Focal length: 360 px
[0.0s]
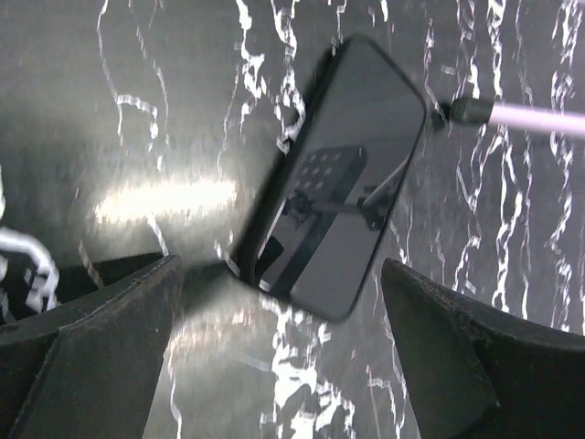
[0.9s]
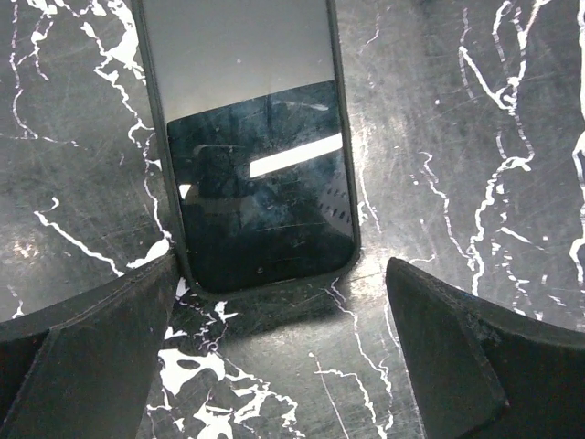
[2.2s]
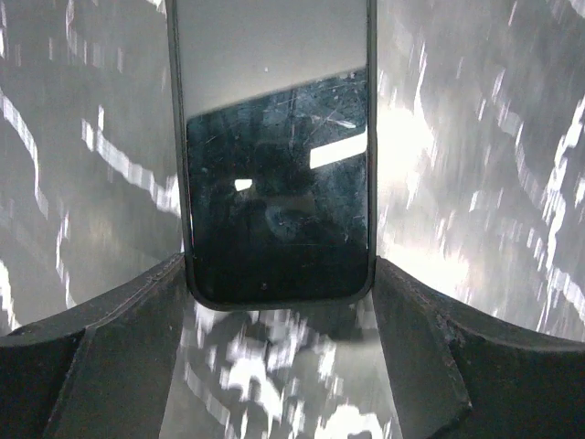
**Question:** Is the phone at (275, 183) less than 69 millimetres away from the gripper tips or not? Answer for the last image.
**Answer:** yes

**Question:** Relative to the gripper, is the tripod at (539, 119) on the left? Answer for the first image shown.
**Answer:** no

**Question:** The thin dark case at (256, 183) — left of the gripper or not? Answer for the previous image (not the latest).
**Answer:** yes

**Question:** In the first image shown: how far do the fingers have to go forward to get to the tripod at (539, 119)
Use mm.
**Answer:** roughly 112 millimetres

